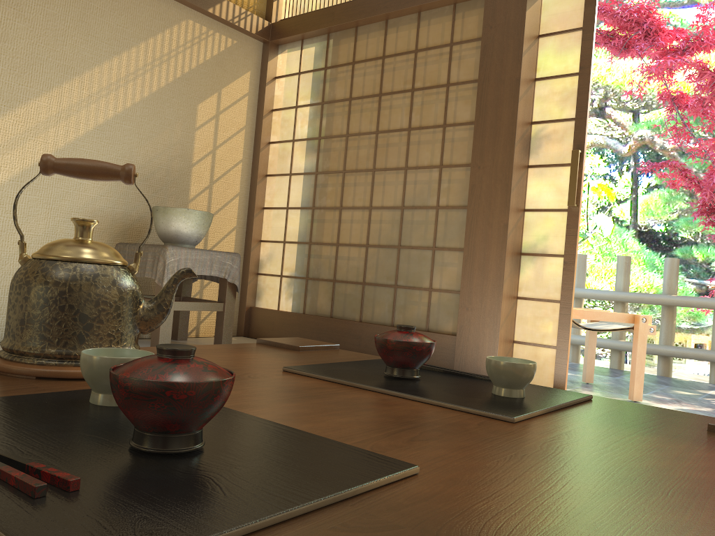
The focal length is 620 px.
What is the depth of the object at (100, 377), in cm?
65.6
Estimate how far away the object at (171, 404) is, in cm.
51.3
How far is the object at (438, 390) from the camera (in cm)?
99.3
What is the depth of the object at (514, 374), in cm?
92.0
